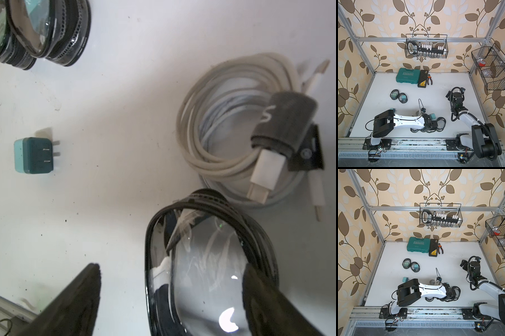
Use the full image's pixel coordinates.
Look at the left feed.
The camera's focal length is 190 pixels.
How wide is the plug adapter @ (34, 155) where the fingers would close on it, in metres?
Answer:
Around 0.046 m across.
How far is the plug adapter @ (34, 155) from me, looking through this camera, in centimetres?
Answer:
Depth: 22.1 cm.
